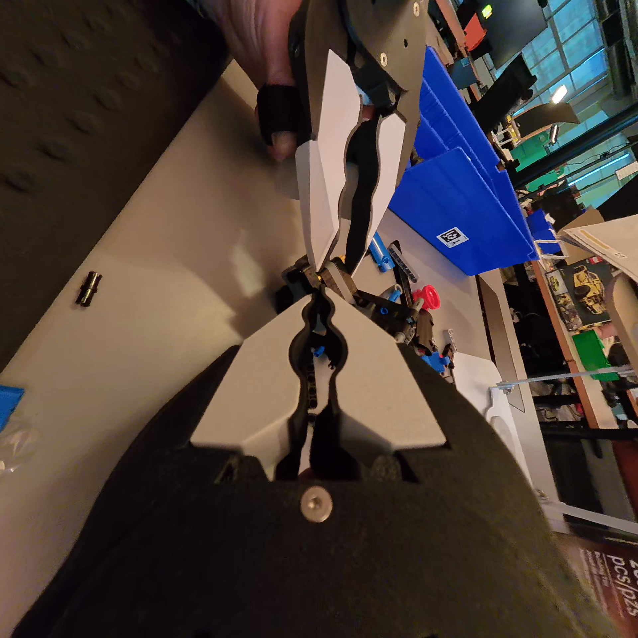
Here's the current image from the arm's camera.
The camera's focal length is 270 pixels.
Measured from the camera, the closer of pixel column 321, row 401 and pixel column 299, row 59 is pixel column 299, row 59.
From where the picture was taken, pixel column 311, row 131 is about 12.7cm away.
In this image, the depth of pixel column 535, row 155 is roughly 244.0cm.
Taking depth into account, pixel column 311, row 131 and pixel column 535, row 155 are 334.9cm apart.
The camera's distance to pixel column 605, row 219 comes out to 156.4cm.
The camera sees pixel column 231, row 179 at a depth of 19.8cm.
